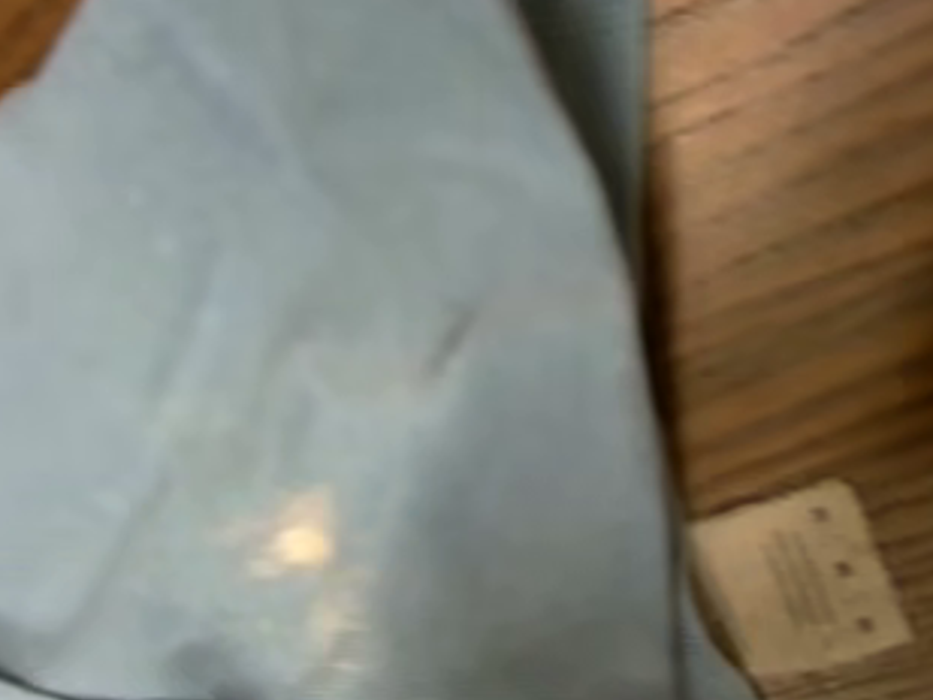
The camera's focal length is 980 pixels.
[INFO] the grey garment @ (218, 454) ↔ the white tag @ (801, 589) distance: 9 centimetres
